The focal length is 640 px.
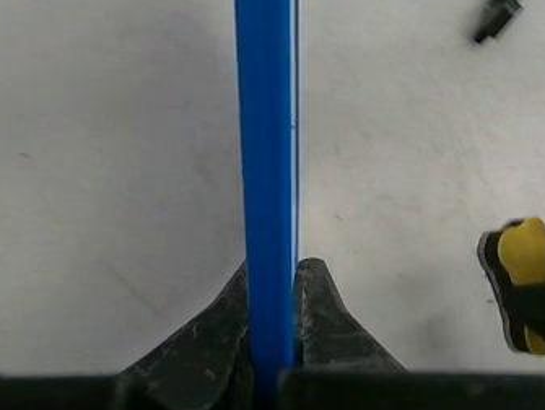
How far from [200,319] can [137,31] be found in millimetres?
322

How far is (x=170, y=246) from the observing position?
0.369 metres

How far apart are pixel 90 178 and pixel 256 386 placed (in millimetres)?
292

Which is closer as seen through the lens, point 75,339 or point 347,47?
point 75,339

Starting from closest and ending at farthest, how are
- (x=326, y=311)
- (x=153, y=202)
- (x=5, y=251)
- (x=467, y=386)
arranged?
(x=467, y=386)
(x=326, y=311)
(x=5, y=251)
(x=153, y=202)

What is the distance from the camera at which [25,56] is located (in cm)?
36.7

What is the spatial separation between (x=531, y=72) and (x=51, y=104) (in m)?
0.360

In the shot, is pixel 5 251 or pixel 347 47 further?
pixel 347 47

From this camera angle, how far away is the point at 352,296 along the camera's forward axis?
399 millimetres

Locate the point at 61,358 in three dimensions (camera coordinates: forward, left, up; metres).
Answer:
(0.336, 0.109, -0.079)

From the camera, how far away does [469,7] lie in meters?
0.491

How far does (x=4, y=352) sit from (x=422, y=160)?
285 mm

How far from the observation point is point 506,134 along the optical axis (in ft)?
1.552

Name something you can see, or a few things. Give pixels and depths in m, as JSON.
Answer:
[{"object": "whiteboard", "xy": [262, 46], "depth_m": 0.067}]

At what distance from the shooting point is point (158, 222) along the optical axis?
0.370 m

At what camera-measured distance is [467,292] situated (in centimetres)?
42.8

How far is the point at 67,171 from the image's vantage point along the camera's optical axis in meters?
0.359

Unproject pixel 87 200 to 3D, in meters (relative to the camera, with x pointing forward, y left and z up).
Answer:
(0.360, 0.102, 0.002)
